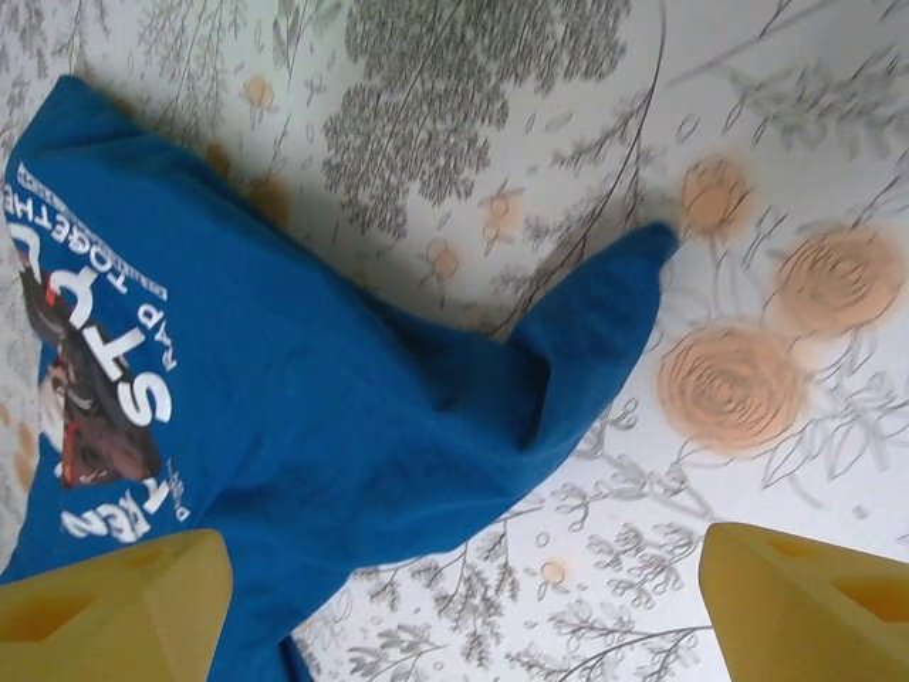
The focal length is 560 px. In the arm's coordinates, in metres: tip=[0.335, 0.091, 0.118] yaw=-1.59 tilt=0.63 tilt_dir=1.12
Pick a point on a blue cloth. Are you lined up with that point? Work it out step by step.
Blue cloth: at (232, 391)
Where the gripper would land if it went straight down: (639, 398)
Error right in the picture ~ -0.196 m
Error up in the picture ~ -0.022 m
Picture right, in the arm's axes = (cos(yaw), sin(yaw)) = (cos(-1.59), sin(-1.59)) = (-0.019, -1.000)
Picture up, in the arm's axes = (-sin(yaw), cos(yaw)) = (1.000, -0.019)
Move = error right * picture right + error up * picture up = -0.196 * (-0.019, -1.000) + (-0.022) * (1.000, -0.019) = (-0.018, 0.196) m
New position = tip + move = (0.335, 0.091) + (-0.018, 0.196) = (0.317, 0.287) m
Length of the move = sqrt((-0.018)**2 + 0.196**2) = 0.197 m
Lined up (within 0.02 m)? 0.197 >= 0.02, so no
